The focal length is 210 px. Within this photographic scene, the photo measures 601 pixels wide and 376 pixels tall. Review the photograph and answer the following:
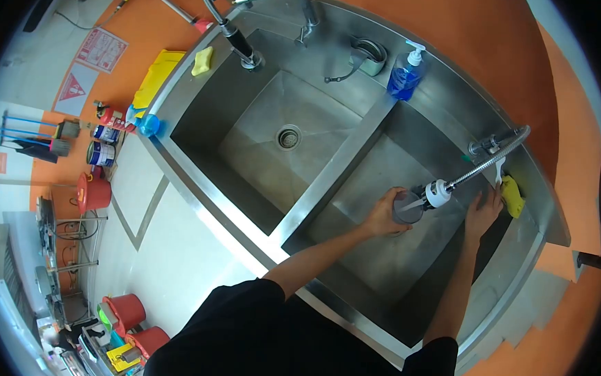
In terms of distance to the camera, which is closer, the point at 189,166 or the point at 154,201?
the point at 189,166

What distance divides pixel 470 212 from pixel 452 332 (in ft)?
0.861

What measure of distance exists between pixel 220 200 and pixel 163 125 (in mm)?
399

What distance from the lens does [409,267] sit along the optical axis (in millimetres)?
740

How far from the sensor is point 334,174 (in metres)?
0.502

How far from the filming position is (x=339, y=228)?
78.7cm

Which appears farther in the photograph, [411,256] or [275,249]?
[411,256]

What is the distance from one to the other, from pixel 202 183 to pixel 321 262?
41.1cm

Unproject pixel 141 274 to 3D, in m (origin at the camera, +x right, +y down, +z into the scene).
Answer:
(-1.707, 0.913, 1.634)

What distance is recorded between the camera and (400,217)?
1.456 ft

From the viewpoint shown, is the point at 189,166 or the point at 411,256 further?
the point at 411,256

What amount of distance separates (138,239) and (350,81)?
2274 mm

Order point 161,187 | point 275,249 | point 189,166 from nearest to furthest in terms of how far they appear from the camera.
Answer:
point 275,249
point 189,166
point 161,187

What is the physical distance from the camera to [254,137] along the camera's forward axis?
87.6 cm

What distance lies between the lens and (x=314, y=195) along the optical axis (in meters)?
0.509

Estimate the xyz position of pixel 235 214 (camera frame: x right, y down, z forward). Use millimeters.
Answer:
(-171, 69, 534)

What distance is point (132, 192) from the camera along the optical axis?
1686 millimetres

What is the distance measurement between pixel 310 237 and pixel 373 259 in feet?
0.979

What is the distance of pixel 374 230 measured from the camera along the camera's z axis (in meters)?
0.428

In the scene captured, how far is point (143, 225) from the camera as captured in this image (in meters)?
1.629

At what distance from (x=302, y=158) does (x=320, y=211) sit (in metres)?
0.227

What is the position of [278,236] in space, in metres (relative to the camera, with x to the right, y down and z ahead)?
(-0.056, 0.123, 0.522)

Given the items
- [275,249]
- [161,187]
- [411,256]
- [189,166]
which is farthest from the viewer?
[161,187]
